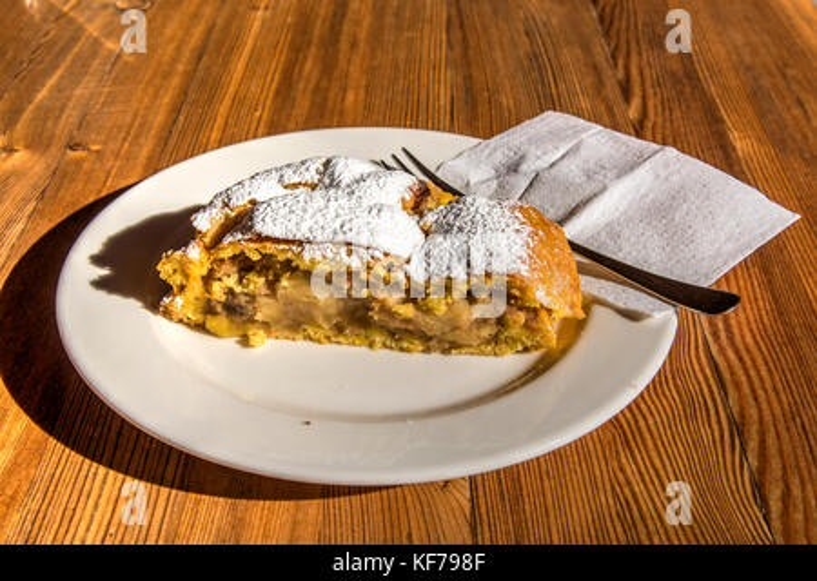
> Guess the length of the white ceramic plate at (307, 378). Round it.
0.18m.
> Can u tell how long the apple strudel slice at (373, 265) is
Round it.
0.14m.
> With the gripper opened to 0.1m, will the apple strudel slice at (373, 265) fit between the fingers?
Yes.
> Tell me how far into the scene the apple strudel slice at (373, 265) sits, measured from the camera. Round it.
0.38m.
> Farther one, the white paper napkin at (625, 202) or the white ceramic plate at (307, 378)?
The white paper napkin.
